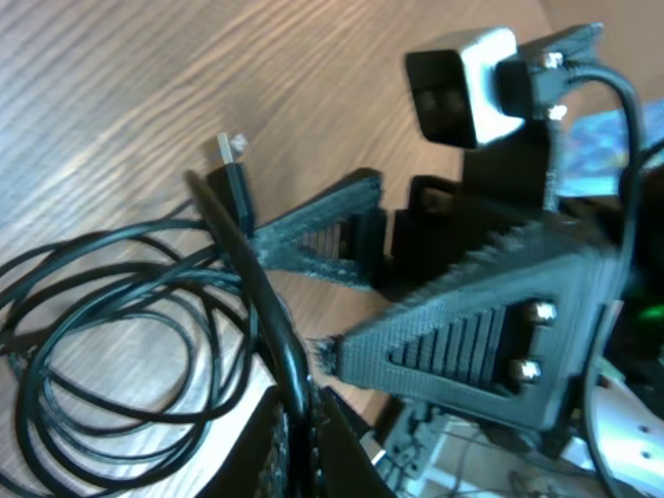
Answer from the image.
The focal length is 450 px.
Roughly how far is the point at (487, 285) from the point at (307, 403) in the actual scene? Reply in plain English.
Answer:
7.2 cm
Compare the depth of the point at (614, 357) and the point at (566, 136). Which is farther? Reply in plain English.
Answer:
Looks like the point at (566, 136).
Which of the point at (487, 285) and the point at (426, 231) is the camera farther from? Reply in plain English.
Answer:
the point at (426, 231)
What's the distance to the point at (307, 403) from the camera position? Reply in plain English.
Answer:
It's about 8.4 cm away.
Please tell me the depth of the point at (547, 157) as seen from the camera. Reply in plain English.
Answer:
I'd say 17.4 cm.
I need the actual distance from the point at (547, 157) to the point at (289, 86), not the on-screen one. Reply in plain English.
Answer:
My estimate is 28.2 cm.
Is the camera more than 30 cm away from the point at (289, 86)?
Answer:
Yes
Straight-line distance, the point at (614, 357) to the point at (426, 231)? Reply in plain English.
Answer:
approx 11.6 cm
